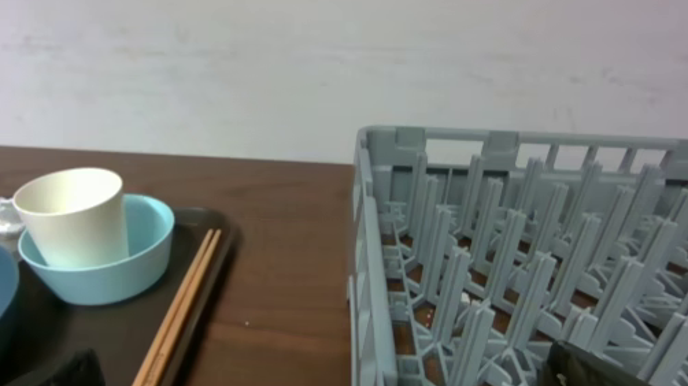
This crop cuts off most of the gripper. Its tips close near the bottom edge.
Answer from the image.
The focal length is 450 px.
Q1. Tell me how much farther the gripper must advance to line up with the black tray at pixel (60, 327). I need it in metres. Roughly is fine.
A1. Looks like 0.20 m.

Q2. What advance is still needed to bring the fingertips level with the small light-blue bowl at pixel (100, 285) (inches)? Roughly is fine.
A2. 9 in in the pointing direction.

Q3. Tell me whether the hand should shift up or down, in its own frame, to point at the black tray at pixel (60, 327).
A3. In the tool frame, pointing straight at the black tray at pixel (60, 327) requires the gripper to move down.

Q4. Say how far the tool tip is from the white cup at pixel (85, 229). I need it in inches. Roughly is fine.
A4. The fingertips are 11 in from the white cup at pixel (85, 229).

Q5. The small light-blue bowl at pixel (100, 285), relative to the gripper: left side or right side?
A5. The small light-blue bowl at pixel (100, 285)? left.

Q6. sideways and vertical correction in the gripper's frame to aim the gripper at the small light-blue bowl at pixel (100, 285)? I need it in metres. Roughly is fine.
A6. To center the small light-blue bowl at pixel (100, 285) on the tool axis, the gripper moves 0.17 m left and 0.12 m down.

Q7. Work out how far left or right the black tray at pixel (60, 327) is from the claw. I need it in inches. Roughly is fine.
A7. 8 in left.

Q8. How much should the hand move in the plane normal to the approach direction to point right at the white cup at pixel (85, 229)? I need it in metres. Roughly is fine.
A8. The in-plane displacement from the gripper axis to the white cup at pixel (85, 229) amounts to 0.17 m left and 0.07 m down.

